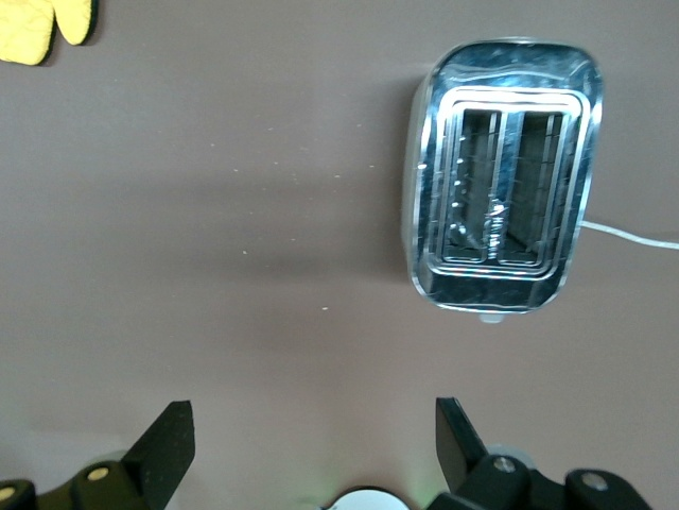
Question: I want the one farther from the camera, pixel <220, 244> or pixel <453, 288>. Reply in plain English.
Answer: Pixel <220, 244> lies farther out.

Question: Where along the depth axis is pixel <570, 43>, counting from the camera? Reply in plain English.
Answer: Approximately 19.3 inches.

Question: Depth estimate for pixel <225, 485>, please. Reply in plain English.
Answer: 28.6 inches or so.

Question: What distance is pixel <85, 129> from the camera at? Reply in plain English.
Answer: Maybe 22.4 inches.

Question: How far would I have to move to get from pixel <570, 43> to pixel <616, 62> in a straight line? Reply in plain English.
Answer: Around 2.4 inches.

Question: Q: distance between pixel <453, 288> and pixel <243, 58>? Reply in plain English.
Answer: Roughly 15.4 inches in a straight line.

